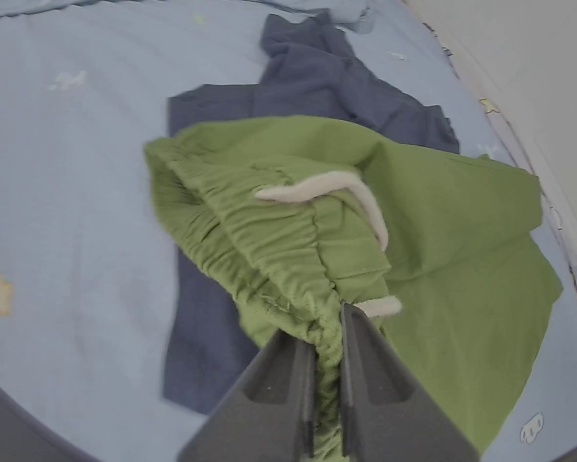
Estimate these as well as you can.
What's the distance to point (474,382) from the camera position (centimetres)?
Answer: 17.4 cm.
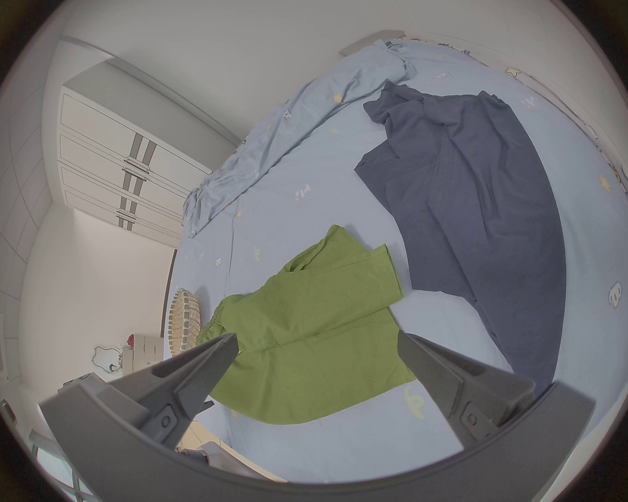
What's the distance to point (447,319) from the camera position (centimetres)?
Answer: 17.8 cm.
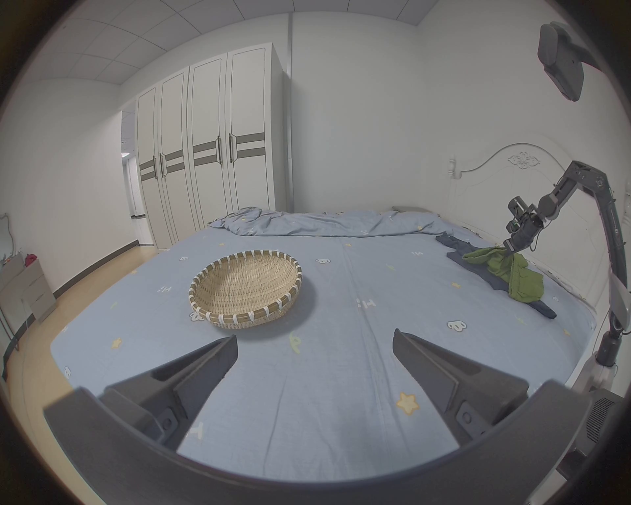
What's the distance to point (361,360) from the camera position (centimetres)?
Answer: 26.3 cm.
